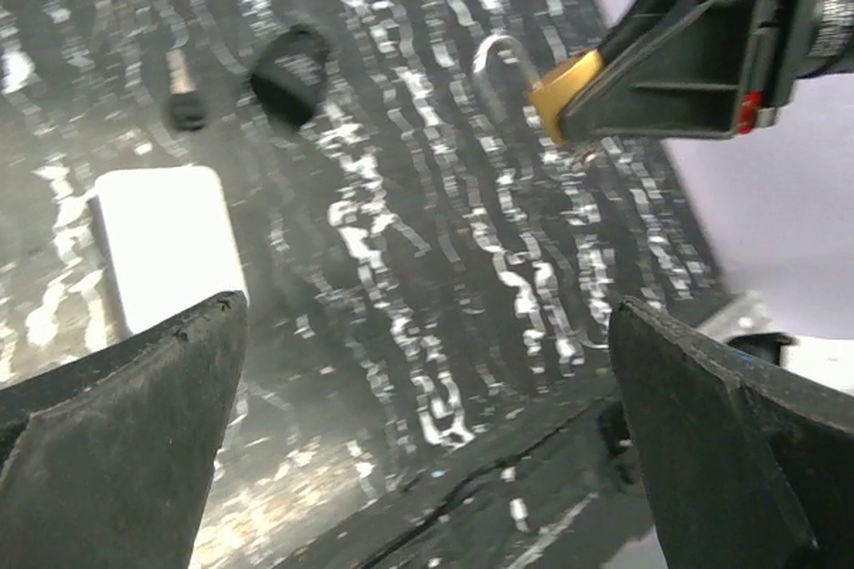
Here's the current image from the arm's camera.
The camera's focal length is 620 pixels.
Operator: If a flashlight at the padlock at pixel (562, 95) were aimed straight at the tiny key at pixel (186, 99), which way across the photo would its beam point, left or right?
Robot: left
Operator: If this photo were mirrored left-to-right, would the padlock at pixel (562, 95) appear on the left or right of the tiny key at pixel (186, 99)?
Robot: left
